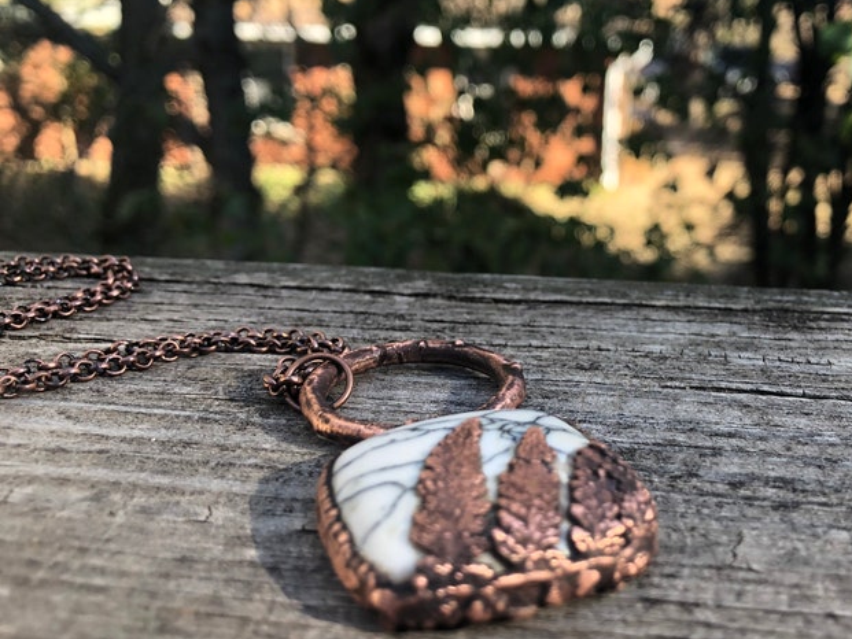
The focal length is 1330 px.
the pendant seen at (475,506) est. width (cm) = 3.5
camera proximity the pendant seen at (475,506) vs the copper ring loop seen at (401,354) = pendant
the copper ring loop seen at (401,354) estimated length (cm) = 2.9
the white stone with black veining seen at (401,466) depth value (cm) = 14.0
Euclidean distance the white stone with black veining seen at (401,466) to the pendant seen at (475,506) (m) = 0.011
